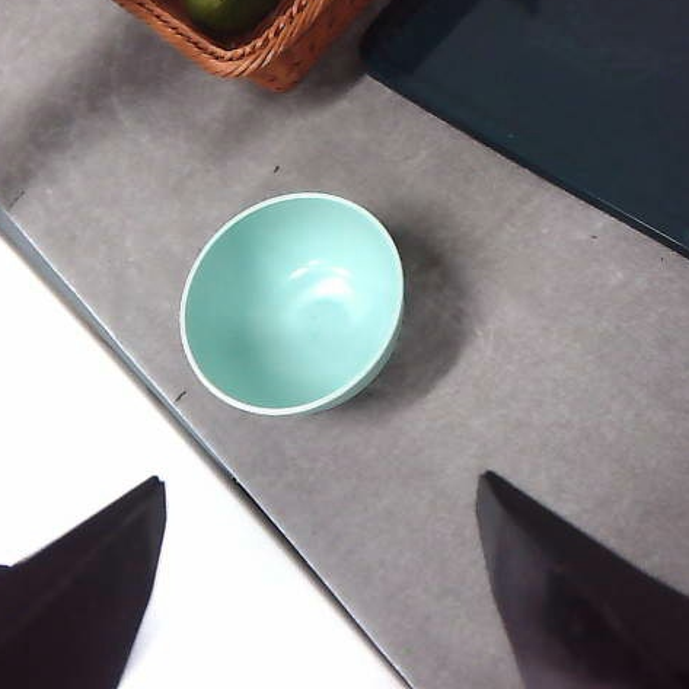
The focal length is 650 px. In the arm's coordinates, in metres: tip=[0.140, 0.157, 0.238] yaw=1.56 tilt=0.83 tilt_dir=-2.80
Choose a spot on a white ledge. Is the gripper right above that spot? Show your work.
White ledge: pixel (31, 428)
Going straight down, the gripper lands at: (481, 568)
Error right in the picture: about -0.275 m
Error up in the picture: about 0.087 m
Picture right, in the arm's axes = (cos(yaw), sin(yaw)) = (cos(1.56), sin(1.56)) = (0.011, 1.000)
Picture up, in the arm's axes = (-sin(yaw), cos(yaw)) = (-1.000, 0.011)
Move = error right * picture right + error up * picture up = -0.275 * (0.011, 1.000) + 0.087 * (-1.000, 0.011) = (-0.090, -0.274) m
Target = tip + move = (0.140, 0.157) + (-0.090, -0.274) = (0.050, -0.117) m
Length of the move = sqrt((-0.090)^2 + (-0.274)^2) = 0.288 m
Lined up (within 0.02 m)? 0.288 >= 0.02, so no
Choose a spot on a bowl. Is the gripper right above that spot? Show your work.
Bowl: pixel (290, 303)
Going straight down, the gripper lands at: (481, 568)
Error right in the picture: about -0.095 m
Error up in the picture: about 0.146 m
Picture right, in the arm's axes = (cos(yaw), sin(yaw)) = (cos(1.56), sin(1.56)) = (0.011, 1.000)
Picture up, in the arm's axes = (-sin(yaw), cos(yaw)) = (-1.000, 0.011)
Move = error right * picture right + error up * picture up = -0.095 * (0.011, 1.000) + 0.146 * (-1.000, 0.011) = (-0.147, -0.093) m
Target = tip + move = (0.140, 0.157) + (-0.147, -0.093) = (-0.007, 0.064) m
Length of the move = sqrt((-0.147)^2 + (-0.093)^2) = 0.174 m
Lined up (within 0.02 m)? 0.174 >= 0.02, so no
